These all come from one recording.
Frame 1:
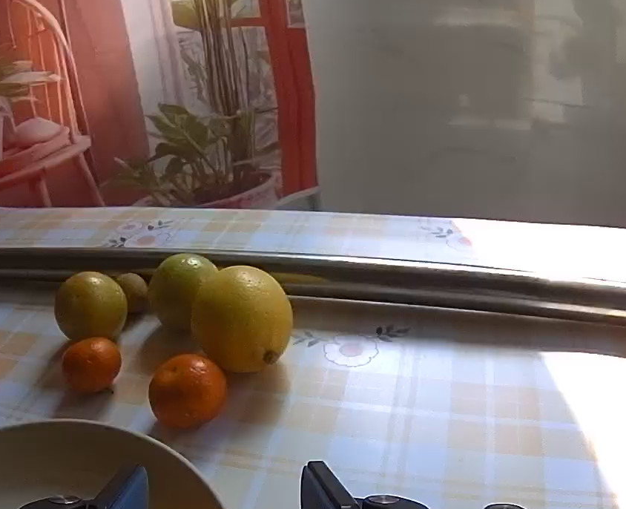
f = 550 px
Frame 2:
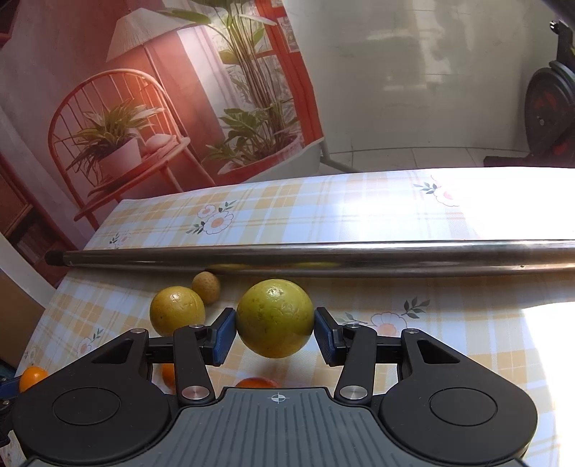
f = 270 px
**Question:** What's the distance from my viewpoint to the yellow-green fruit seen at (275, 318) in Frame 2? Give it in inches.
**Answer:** 4.9

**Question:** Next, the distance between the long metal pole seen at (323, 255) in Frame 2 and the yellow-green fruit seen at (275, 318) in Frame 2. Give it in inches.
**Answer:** 3.5

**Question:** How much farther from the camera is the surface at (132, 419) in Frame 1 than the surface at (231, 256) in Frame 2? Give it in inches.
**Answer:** 1.6

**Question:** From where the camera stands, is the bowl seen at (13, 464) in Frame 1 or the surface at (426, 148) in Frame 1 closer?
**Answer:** bowl seen at (13, 464) in Frame 1

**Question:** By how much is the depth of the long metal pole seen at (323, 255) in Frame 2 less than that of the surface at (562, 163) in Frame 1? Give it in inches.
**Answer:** 44.7

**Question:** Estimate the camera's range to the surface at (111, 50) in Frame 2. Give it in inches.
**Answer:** 19.1

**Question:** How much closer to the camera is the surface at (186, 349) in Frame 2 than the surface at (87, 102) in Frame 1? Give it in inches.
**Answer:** 33.3

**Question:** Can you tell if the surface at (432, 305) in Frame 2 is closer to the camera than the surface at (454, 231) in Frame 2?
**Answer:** Yes

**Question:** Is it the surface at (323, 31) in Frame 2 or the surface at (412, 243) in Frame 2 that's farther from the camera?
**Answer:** surface at (323, 31) in Frame 2

